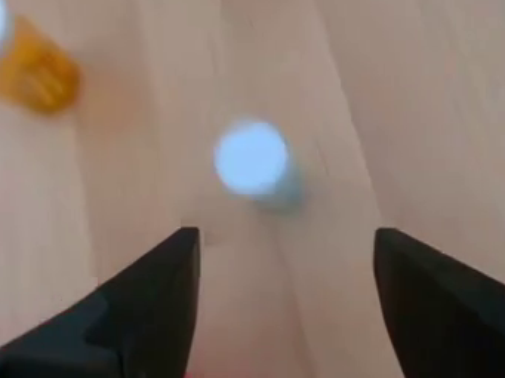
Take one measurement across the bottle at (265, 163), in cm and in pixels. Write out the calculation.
Physical span ≈ 2.5 cm
Edge pixels: (223, 183), (290, 152)
Span in the image = √((290 - 223)² + (183 - 152)²) = 74 px
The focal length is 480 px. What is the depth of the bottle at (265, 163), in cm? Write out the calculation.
Depth = focal length × physical span / span in the image = 480 × 2.5 / 74 = 16.2 cm
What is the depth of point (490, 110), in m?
0.212
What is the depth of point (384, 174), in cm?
21.5
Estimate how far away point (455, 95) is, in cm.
21.7
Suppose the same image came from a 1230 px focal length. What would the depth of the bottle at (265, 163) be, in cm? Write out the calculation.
Depth = focal length × physical span / span in the image = 1230 × 2.5 / 74 = 41.6 cm
